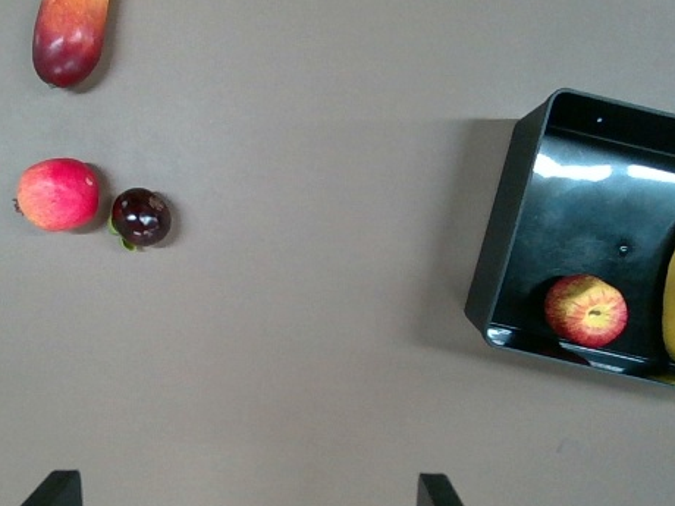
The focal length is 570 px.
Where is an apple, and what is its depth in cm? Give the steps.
Location: (584, 310)
Opposite edges: (570, 341), (601, 279)
Apparent size = sqrt((601 - 570)^2 + (341 - 279)^2) = 69 px
Actual size ≈ 6.9 cm
Distance = focal length * actual size / apparent size = 570 * 6.9 / 69 = 57.0 cm
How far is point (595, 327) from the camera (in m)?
0.560
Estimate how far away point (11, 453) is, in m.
0.665
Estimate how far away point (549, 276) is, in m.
0.621
